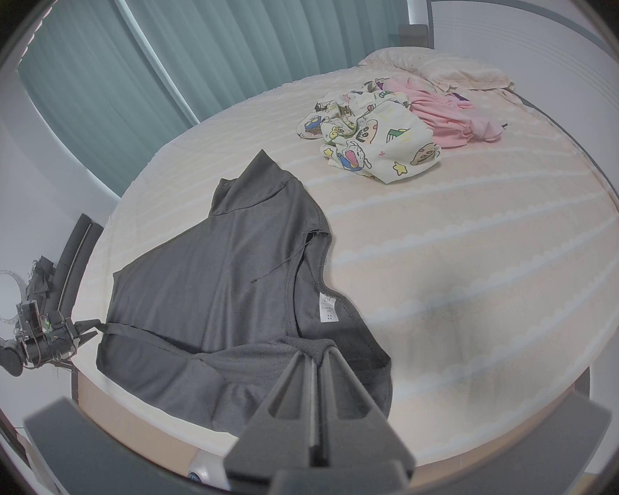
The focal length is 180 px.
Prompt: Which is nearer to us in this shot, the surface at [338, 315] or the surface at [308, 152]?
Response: the surface at [338, 315]

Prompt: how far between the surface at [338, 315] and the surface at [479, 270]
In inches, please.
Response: ~6.8 in

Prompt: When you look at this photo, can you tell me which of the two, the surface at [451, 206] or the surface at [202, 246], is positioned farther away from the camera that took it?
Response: the surface at [202, 246]

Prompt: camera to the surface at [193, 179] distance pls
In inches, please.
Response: ~18.7 in

